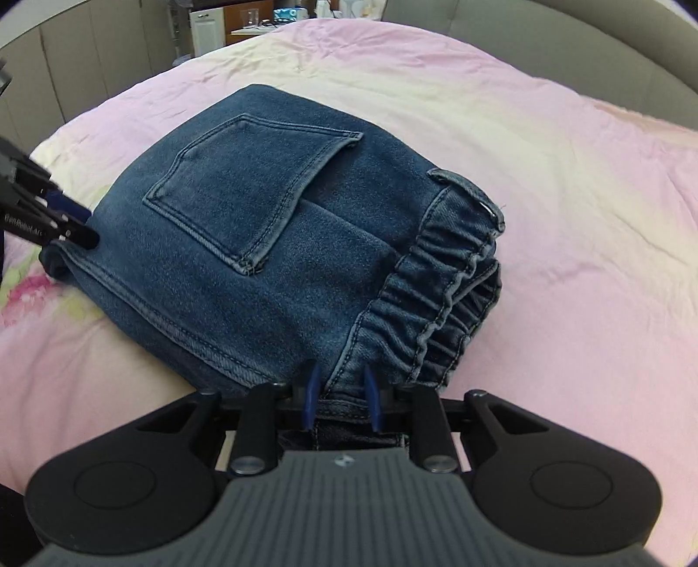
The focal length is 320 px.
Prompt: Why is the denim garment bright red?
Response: It's actually blue.

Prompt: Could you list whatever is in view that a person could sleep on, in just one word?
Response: Bed

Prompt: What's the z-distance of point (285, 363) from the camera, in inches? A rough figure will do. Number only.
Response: 6

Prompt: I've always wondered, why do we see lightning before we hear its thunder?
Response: Light travels much faster than sound.

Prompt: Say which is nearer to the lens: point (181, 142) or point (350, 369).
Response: point (350, 369)

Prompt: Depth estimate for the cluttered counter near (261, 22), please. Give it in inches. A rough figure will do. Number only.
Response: 48

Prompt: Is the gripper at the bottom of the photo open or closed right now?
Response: The gripper is open, with a gap between its two fingers.

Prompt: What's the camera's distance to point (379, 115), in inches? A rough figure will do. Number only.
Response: 13

